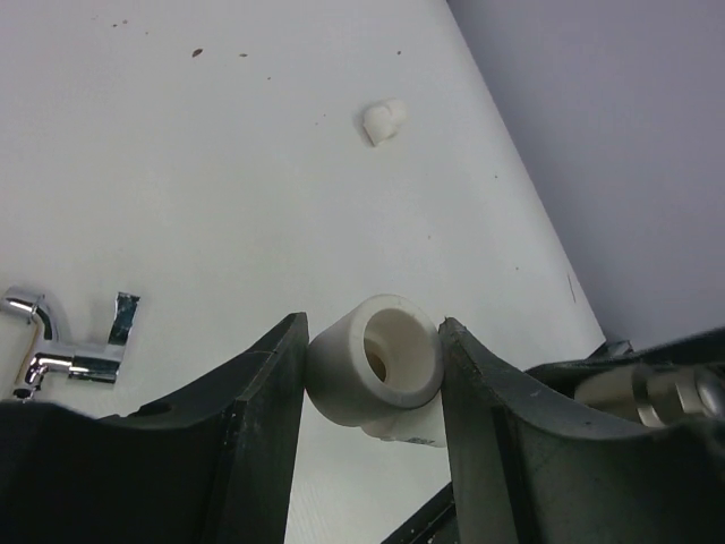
**Teleop here, how wide is the white plastic cylindrical fitting at pixel 378,333 so I can set the jaws?
[1] 0.083 m
[2] 0.043 m
[3] 0.022 m
[4] 0.163 m**
[2] 0.043 m

**Which of the white plastic cylindrical fitting at pixel 378,333 and the silvery faucet at pixel 88,362 is the camera farther from?
[1] the silvery faucet
[2] the white plastic cylindrical fitting**
[1] the silvery faucet

